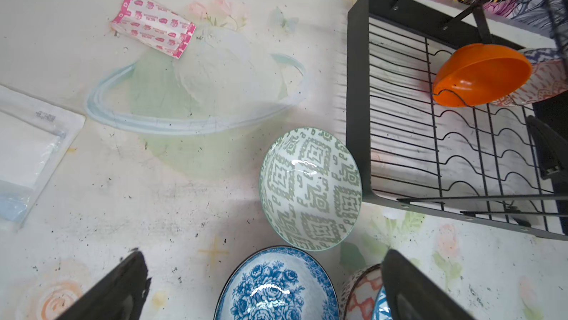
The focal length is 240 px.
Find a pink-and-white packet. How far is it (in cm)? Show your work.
Location: (153, 24)
Opposite edges: (144, 43), (164, 7)
Size in pixels = √((164 − 144)² + (43 − 7)²) = 41 px
Actual size ≈ 5.4 cm
Depth = focal length × actual size / size in pixels = 240 × 5.4 / 41 = 31.6 cm
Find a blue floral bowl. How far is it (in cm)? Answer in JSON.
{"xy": [277, 302], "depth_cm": 25.9}
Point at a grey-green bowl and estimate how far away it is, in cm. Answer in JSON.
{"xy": [310, 187], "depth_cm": 30.5}
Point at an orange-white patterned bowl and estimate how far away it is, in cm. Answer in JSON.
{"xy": [543, 85], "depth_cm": 41.3}
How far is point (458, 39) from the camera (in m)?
0.424
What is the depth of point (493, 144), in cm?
39.8
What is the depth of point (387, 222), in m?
0.332
